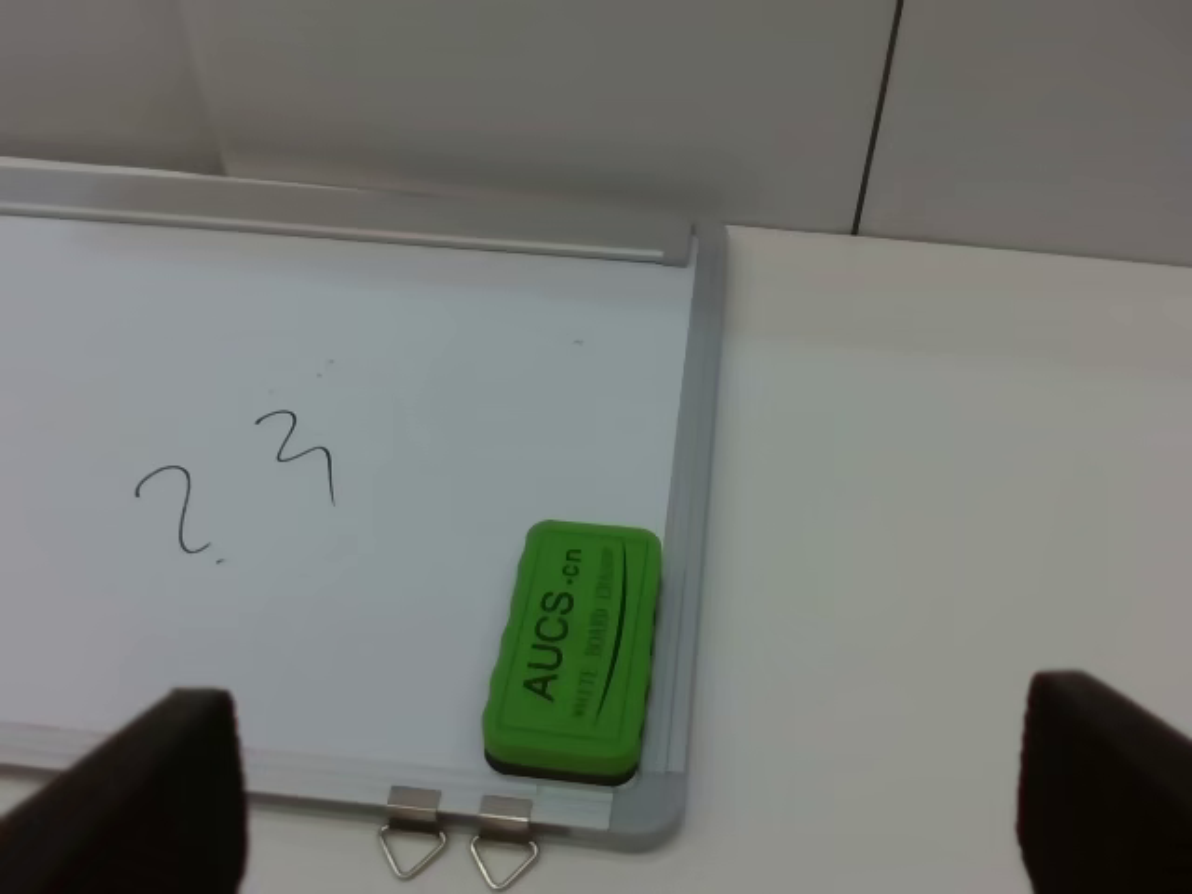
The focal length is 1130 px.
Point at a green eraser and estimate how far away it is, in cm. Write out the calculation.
Location: (568, 688)
Endpoints: (501, 641), (650, 661)
Span in the image = √((650 − 501)² + (661 − 641)²) = 150 px
Physical span ≈ 5.7 cm
Depth = focal length × physical span / span in the image = 1130 × 5.7 / 150 = 42.9 cm
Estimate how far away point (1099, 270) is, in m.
0.660
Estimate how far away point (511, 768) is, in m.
0.408
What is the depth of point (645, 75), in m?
0.639
